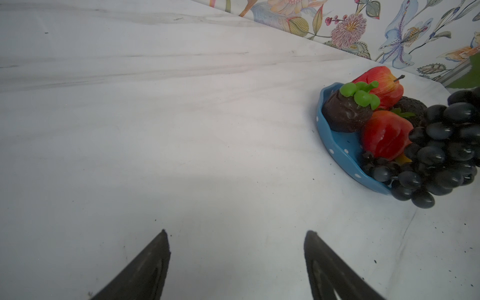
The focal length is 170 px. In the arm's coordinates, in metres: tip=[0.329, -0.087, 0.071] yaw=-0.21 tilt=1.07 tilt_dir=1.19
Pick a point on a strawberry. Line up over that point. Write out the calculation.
Strawberry: at (385, 131)
Going straight down, the gripper lands at: (216, 248)
Error right in the picture: about 0.200 m
Error up in the picture: about 0.121 m
Picture right, in the arm's axes = (cos(yaw), sin(yaw)) = (cos(-0.21), sin(-0.21)) = (0.978, -0.208)
Picture up, in the arm's axes = (-sin(yaw), cos(yaw)) = (0.208, 0.978)
Move = error right * picture right + error up * picture up = 0.200 * (0.978, -0.208) + 0.121 * (0.208, 0.978) = (0.221, 0.077) m
Target = tip + move = (0.329, -0.087) + (0.221, 0.077) = (0.550, -0.010) m
Distance to move = sqrt(0.221^2 + 0.077^2) = 0.234 m
Lined up already (within 0.02 m)? 0.234 >= 0.02, so no
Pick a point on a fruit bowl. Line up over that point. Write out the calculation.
Fruit bowl: at (342, 153)
Going straight down, the gripper lands at: (216, 248)
Error right in the picture: about 0.152 m
Error up in the picture: about 0.101 m
Picture right, in the arm's axes = (cos(yaw), sin(yaw)) = (cos(-0.21), sin(-0.21)) = (0.978, -0.208)
Picture up, in the arm's axes = (-sin(yaw), cos(yaw)) = (0.208, 0.978)
Move = error right * picture right + error up * picture up = 0.152 * (0.978, -0.208) + 0.101 * (0.208, 0.978) = (0.170, 0.067) m
Target = tip + move = (0.329, -0.087) + (0.170, 0.067) = (0.499, -0.020) m
Distance to move = sqrt(0.170^2 + 0.067^2) = 0.183 m
Lined up already (within 0.02 m)? 0.183 >= 0.02, so no
